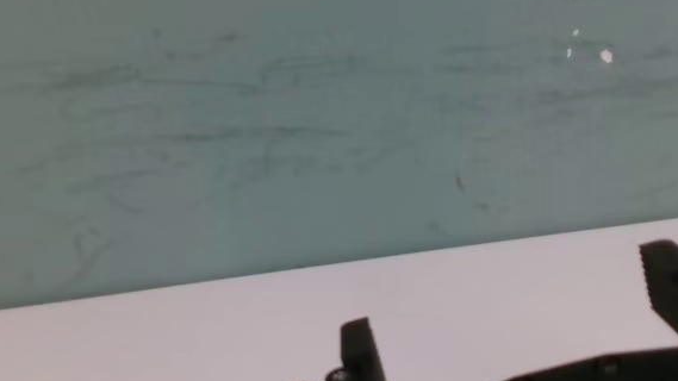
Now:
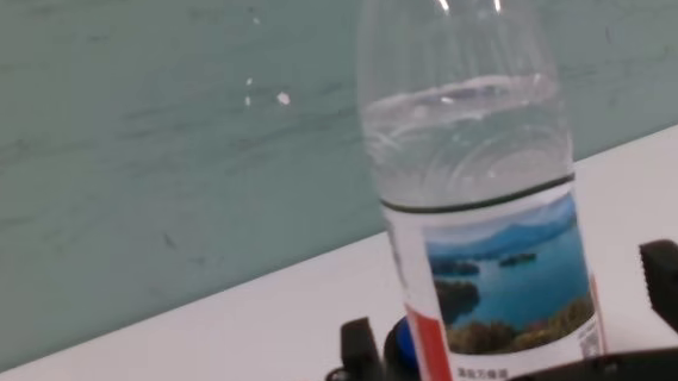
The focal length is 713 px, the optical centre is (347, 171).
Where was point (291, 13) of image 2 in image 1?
out of view
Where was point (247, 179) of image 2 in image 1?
[549, 134]
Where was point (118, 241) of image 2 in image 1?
[414, 172]
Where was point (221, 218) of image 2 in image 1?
[514, 169]
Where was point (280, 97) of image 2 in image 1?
[603, 54]
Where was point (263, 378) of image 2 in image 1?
[569, 342]
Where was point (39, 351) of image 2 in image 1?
[325, 260]
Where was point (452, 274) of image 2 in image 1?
out of view
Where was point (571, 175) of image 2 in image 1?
out of view
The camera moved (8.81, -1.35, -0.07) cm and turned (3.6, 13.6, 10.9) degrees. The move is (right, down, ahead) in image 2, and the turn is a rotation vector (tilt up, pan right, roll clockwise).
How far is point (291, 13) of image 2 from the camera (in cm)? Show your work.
Same point in image 1: out of view, so can't triangulate
Estimated depth ~ 51.4 cm
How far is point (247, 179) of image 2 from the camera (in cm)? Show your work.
Same point in image 1: (549, 134)
Lens distortion: small
Without the rotation = (549, 134) rotated by (-3.6, -13.6, -10.9) degrees = (369, 159)
Disparity in x = 369 - 247 = 122 px
Pixels from centre = 369 - 347 = 22 px
Depth = (focal length * move right - pixels from centre * move ahead) / disparity = (713 * 8.81 - 22 * (-0.07)) / 122 = (6281.53 - (-1.54)) / 122 = 6283.07 / 122 = 51.5 cm
